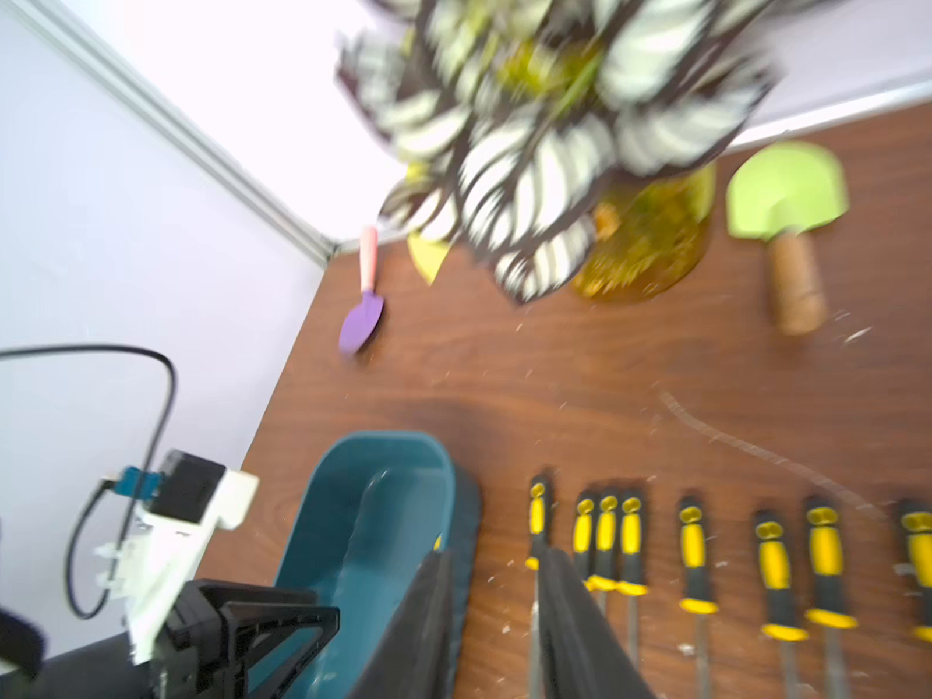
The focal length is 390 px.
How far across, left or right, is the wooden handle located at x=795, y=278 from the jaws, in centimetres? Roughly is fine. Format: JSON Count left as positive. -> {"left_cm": -23}
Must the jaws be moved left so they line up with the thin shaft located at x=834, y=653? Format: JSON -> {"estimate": false}
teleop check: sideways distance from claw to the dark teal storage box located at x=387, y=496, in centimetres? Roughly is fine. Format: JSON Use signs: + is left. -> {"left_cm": 9}
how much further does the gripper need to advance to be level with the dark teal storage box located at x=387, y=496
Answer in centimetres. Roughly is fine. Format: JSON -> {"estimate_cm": 24}
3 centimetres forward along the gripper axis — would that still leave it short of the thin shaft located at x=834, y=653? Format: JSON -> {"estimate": true}
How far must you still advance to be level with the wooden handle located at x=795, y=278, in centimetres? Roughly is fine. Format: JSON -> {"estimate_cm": 22}
